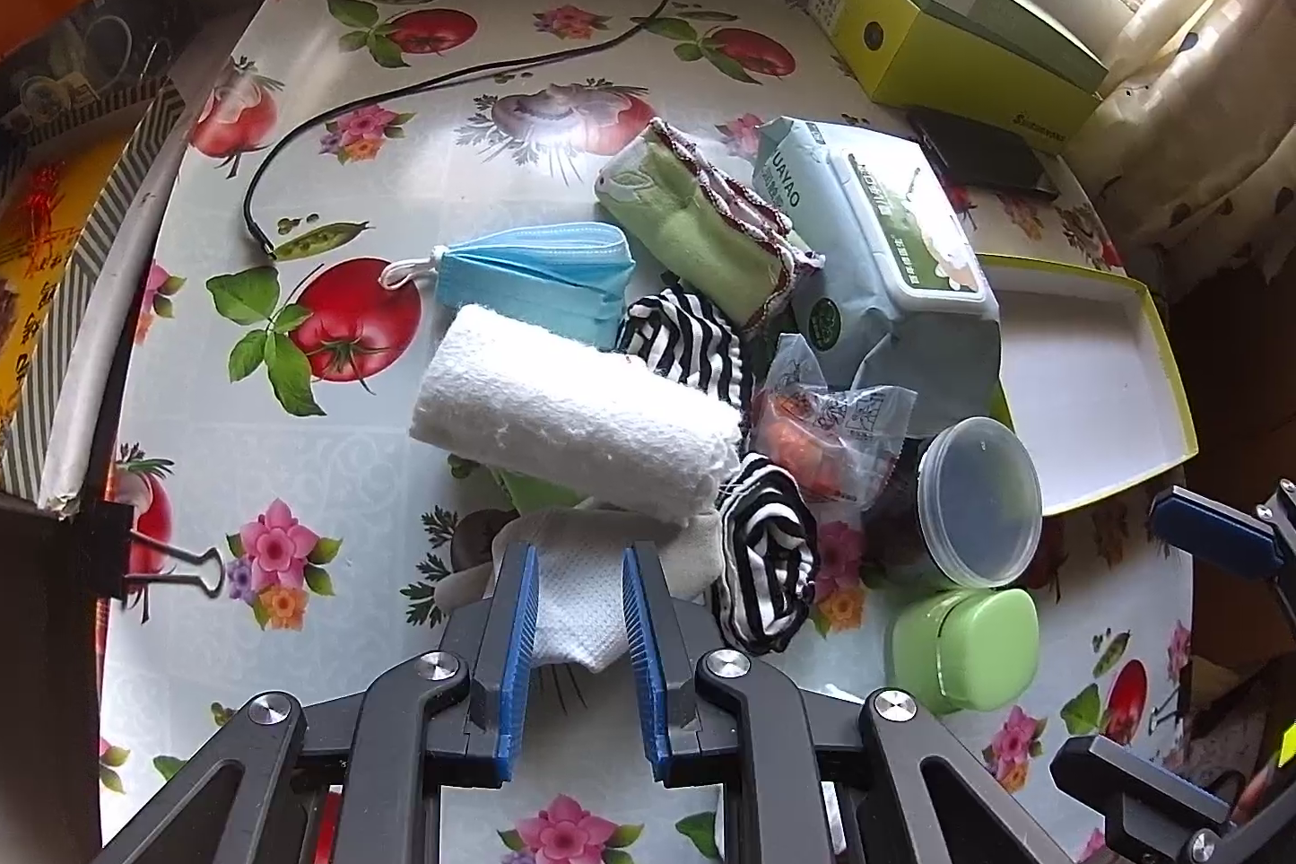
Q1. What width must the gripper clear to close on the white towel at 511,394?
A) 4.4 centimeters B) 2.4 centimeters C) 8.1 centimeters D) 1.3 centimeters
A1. A)

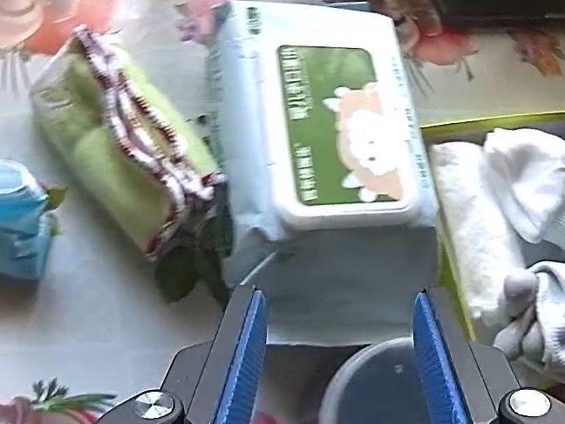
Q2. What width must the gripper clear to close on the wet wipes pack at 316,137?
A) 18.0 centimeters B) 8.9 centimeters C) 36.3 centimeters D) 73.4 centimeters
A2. B)

